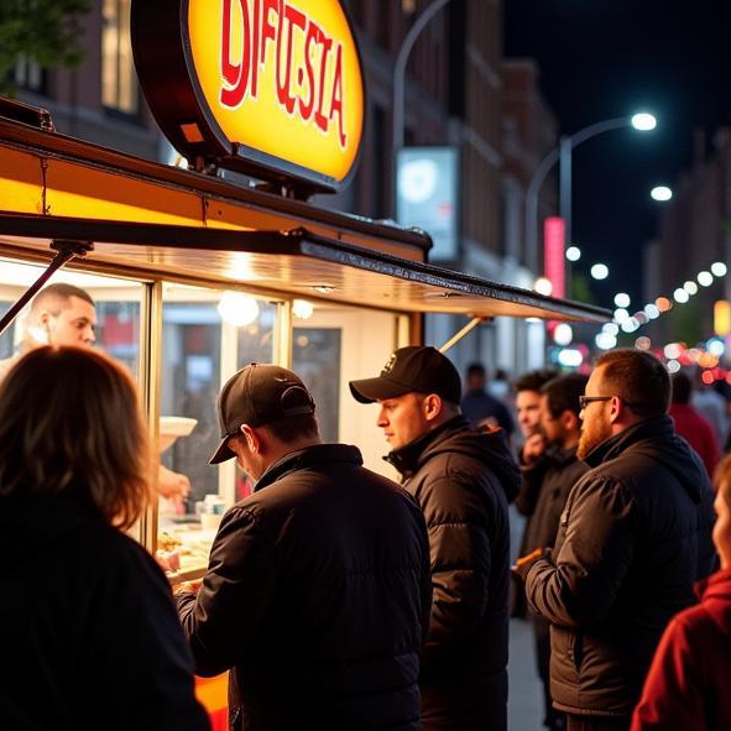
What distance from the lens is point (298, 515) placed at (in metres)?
3.80

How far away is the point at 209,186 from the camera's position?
232 inches

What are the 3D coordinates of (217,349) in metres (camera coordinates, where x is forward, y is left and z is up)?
(10.54, 1.00, 0.10)

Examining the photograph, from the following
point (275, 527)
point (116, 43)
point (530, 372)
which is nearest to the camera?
point (275, 527)

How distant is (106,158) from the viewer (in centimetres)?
509

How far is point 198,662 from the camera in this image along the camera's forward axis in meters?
3.77

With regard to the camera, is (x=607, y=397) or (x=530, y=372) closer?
(x=607, y=397)

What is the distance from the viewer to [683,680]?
3.11 meters

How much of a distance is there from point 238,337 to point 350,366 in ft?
2.10

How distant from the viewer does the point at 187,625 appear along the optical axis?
3868mm

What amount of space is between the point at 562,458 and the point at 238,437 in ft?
15.2

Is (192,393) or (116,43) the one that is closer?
(192,393)

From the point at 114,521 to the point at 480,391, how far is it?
1396 centimetres

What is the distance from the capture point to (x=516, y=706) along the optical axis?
1048 centimetres

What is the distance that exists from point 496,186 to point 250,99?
52.4 m

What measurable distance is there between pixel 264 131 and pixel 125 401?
4249mm

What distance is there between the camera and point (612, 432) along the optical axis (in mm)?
5270

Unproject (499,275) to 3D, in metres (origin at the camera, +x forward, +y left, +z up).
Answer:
(60.41, -5.18, 3.49)

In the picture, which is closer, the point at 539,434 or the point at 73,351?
the point at 73,351

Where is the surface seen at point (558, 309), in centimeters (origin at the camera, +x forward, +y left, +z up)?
(723, -90, 26)

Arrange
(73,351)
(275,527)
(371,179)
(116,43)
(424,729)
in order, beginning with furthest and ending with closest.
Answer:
1. (371,179)
2. (116,43)
3. (424,729)
4. (275,527)
5. (73,351)

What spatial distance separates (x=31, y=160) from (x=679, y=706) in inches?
104

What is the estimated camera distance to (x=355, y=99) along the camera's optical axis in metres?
8.32
